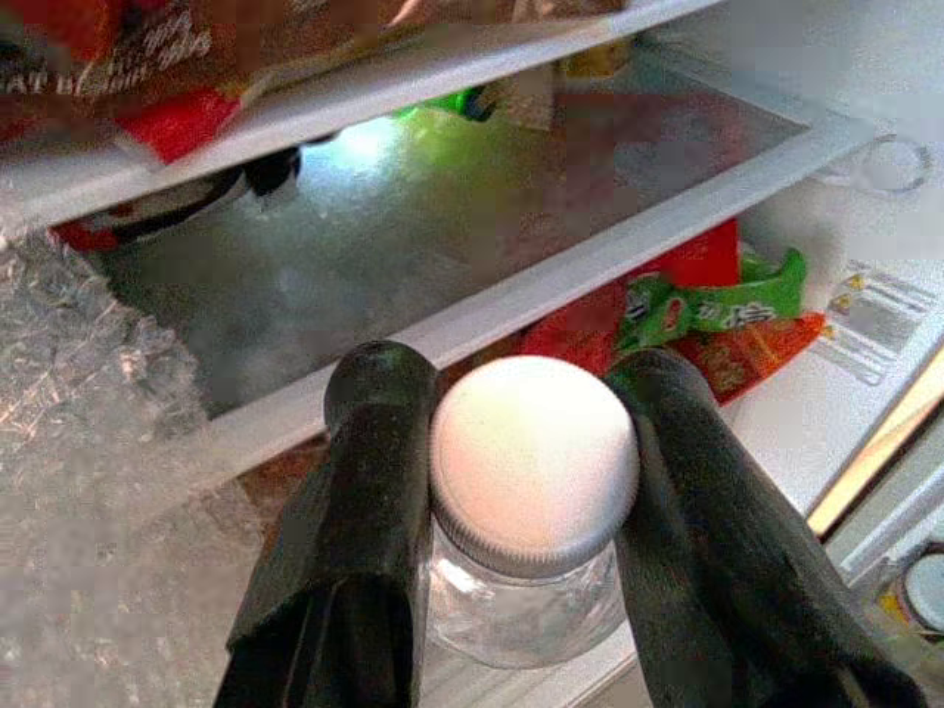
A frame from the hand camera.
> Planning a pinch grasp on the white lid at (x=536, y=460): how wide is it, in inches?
1.0 inches
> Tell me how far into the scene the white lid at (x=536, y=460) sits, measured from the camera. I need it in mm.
75 millimetres
